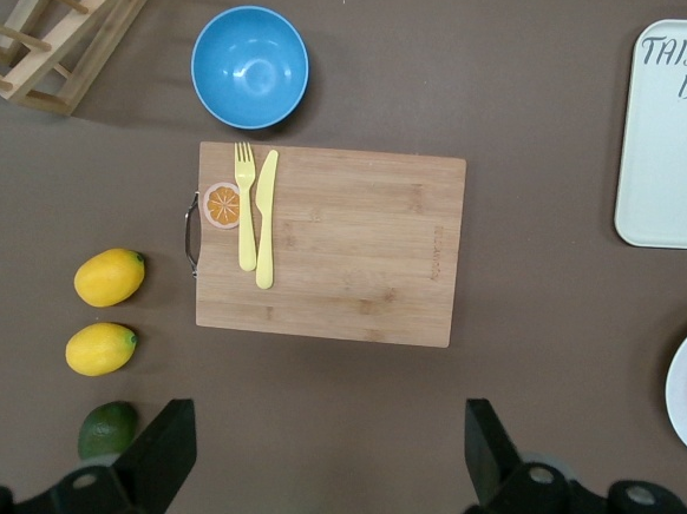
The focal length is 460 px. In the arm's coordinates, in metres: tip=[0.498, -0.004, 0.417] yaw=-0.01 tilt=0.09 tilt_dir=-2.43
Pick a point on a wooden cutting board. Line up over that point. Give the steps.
Wooden cutting board: at (368, 222)
Where the gripper would land: (375, 237)
Error right in the image ≈ -0.007 m
Error up in the image ≈ 0.018 m
Image right, in the arm's axes = (cos(yaw), sin(yaw)) = (cos(-0.01), sin(-0.01)) = (1.000, -0.010)
Image up, in the arm's axes = (-sin(yaw), cos(yaw)) = (0.010, 1.000)
Move = error right × image right + error up × image up = -0.007 × (1.000, -0.010) + 0.018 × (0.010, 1.000) = (-0.007, 0.018) m
Target = tip + move = (0.498, -0.004) + (-0.007, 0.018) = (0.491, 0.014) m
Length of the move = √((-0.007)² + 0.018²) = 0.019 m
Already lined up (within 0.02 m)? 0.019 < 0.02, so yes
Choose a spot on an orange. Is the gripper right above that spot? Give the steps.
Orange: at (221, 196)
Where the gripper would land: (375, 237)
Error right in the image ≈ -0.190 m
Error up in the image ≈ 0.054 m
Image right, in the arm's axes = (cos(yaw), sin(yaw)) = (cos(-0.01), sin(-0.01)) = (1.000, -0.010)
Image up, in the arm's axes = (-sin(yaw), cos(yaw)) = (0.010, 1.000)
Move = error right × image right + error up × image up = -0.190 × (1.000, -0.010) + 0.054 × (0.010, 1.000) = (-0.189, 0.056) m
Target = tip + move = (0.498, -0.004) + (-0.189, 0.056) = (0.309, 0.052) m
Length of the move = √((-0.189)² + 0.056²) = 0.197 m
Lined up (within 0.02 m)? 0.197 ≥ 0.02, so no
